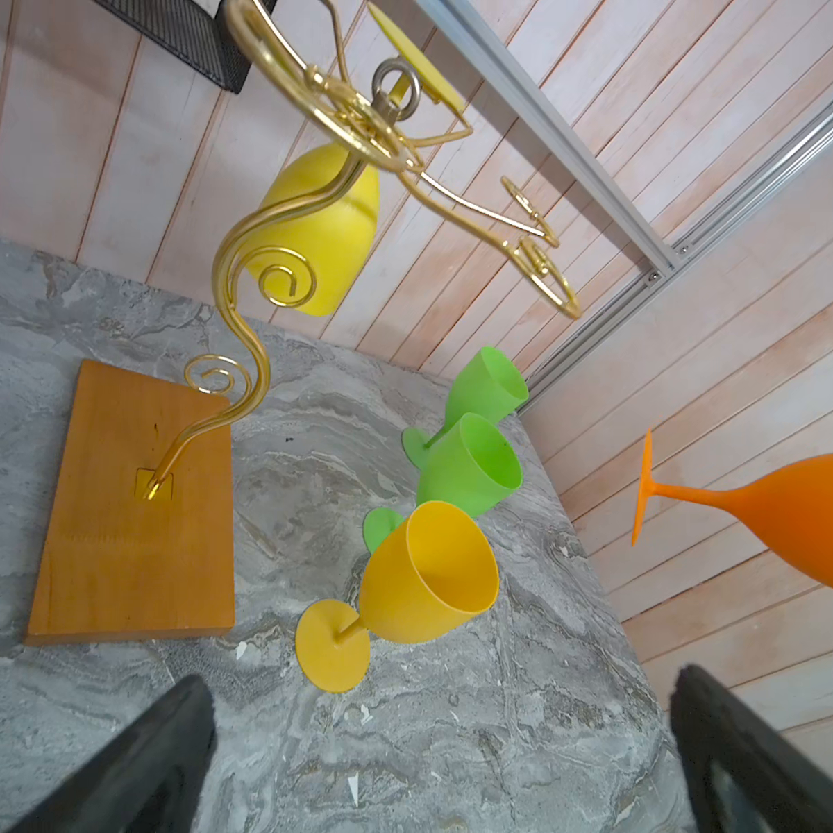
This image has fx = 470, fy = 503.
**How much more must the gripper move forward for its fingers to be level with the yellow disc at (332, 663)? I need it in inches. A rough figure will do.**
Around 8 in

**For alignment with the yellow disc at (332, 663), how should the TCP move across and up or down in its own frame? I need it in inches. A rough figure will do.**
4 in to the left / 10 in down

